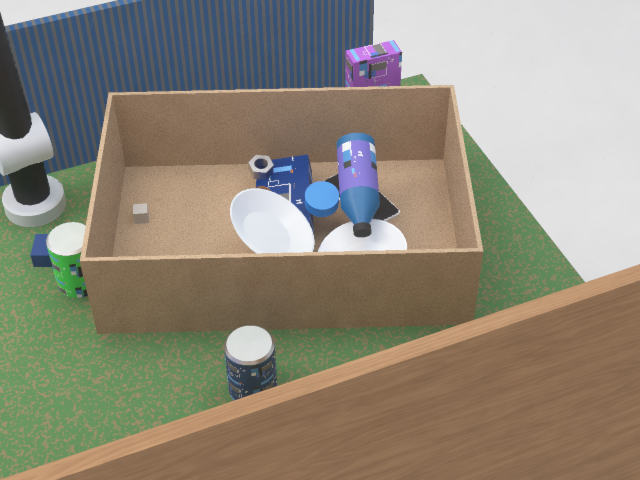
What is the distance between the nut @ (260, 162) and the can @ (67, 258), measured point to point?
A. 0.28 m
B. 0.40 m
B

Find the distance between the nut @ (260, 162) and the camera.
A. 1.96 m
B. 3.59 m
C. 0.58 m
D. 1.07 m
A

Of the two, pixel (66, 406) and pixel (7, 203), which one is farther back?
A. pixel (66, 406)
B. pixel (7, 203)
B

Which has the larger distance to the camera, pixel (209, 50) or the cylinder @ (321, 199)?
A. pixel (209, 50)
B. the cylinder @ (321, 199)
A

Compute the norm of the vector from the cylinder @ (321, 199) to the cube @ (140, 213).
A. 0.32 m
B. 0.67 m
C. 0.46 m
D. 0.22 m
A

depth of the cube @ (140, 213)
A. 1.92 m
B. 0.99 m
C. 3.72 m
A

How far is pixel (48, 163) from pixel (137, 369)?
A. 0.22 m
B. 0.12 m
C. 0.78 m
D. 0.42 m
C

